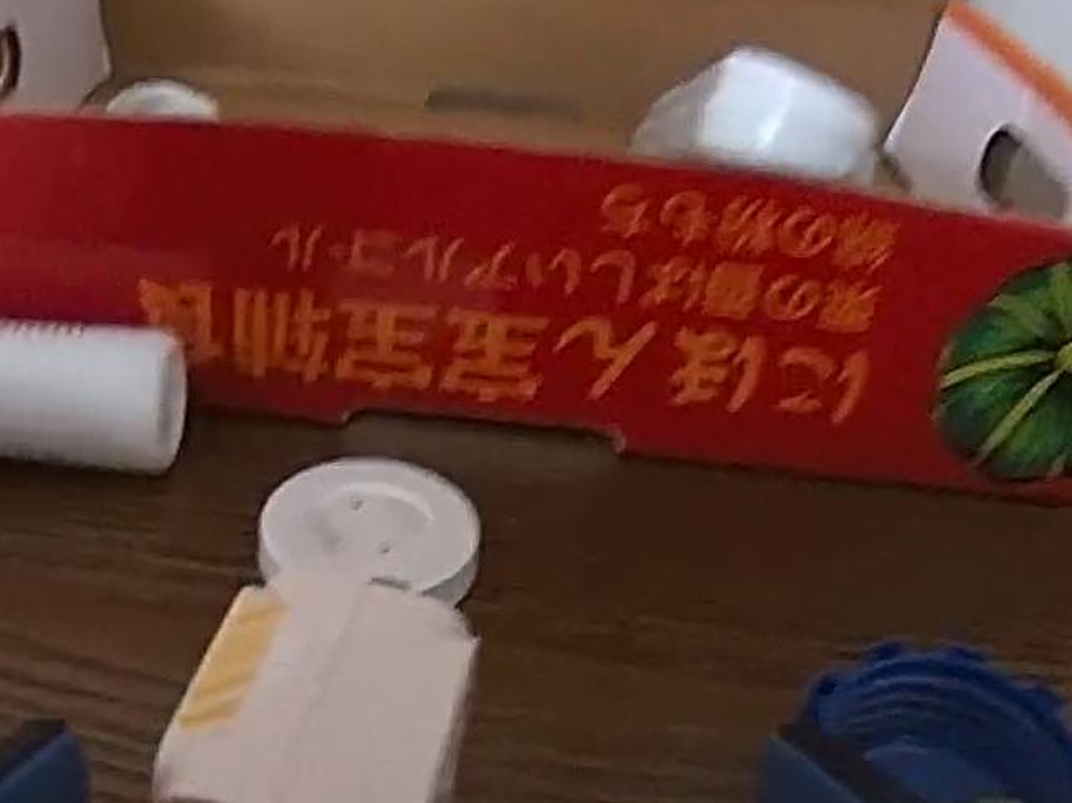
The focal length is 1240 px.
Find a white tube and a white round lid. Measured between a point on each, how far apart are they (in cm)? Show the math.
White tube: pixel (47, 397), depth ≈ 23.5 cm
White round lid: pixel (369, 531), depth ≈ 22.7 cm
Offset across the image ≈ 6.9 cm
Depth offset = 23.5 - 22.7 = 0.8 cm
Distance = sqrt(offset across the image^2 + depth offset^2) = sqrt(6.9^2 + 0.8^2) = 6.9 cm
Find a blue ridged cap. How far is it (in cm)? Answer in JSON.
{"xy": [939, 729], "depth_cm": 18.6}
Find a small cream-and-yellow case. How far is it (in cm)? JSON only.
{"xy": [311, 779], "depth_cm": 14.1}
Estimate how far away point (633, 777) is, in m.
0.194
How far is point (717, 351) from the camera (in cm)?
24.9
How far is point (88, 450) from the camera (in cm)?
23.9
